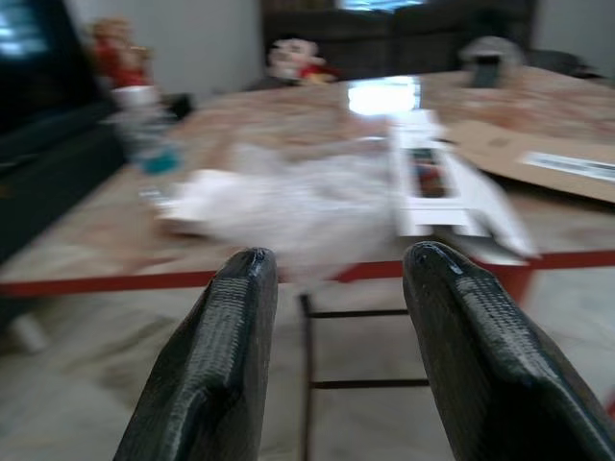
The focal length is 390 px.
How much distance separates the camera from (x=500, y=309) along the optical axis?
0.064m

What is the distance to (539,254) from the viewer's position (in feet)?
1.007

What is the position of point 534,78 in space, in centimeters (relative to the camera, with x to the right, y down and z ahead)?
(50.0, -34.4, 86.5)

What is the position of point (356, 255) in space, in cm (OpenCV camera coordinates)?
(3.4, 1.9, 29.7)

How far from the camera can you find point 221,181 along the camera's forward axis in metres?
0.378

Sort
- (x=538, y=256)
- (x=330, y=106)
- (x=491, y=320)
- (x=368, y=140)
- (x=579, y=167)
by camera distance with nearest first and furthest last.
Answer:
(x=491, y=320) < (x=538, y=256) < (x=579, y=167) < (x=368, y=140) < (x=330, y=106)

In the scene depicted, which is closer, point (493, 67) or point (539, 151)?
point (539, 151)

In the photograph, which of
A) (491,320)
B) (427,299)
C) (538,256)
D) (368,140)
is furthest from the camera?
(368,140)

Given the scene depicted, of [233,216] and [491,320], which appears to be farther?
[233,216]

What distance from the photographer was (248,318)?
0.064 meters

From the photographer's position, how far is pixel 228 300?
6.7cm

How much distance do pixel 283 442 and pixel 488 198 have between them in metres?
0.749

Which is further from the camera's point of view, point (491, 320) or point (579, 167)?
point (579, 167)

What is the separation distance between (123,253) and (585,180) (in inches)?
17.10

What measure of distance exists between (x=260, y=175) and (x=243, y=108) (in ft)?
1.678

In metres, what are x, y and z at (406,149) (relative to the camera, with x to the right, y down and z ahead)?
(0.107, -0.092, 0.435)

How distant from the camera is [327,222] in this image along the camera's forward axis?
0.336 metres

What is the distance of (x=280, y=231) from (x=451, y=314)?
264 millimetres

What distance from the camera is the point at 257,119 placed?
2.615 ft

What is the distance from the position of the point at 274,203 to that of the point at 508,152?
10.64 inches

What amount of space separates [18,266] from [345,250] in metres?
0.293

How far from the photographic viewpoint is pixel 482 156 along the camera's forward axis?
1.393 ft

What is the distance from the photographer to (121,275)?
0.324 meters
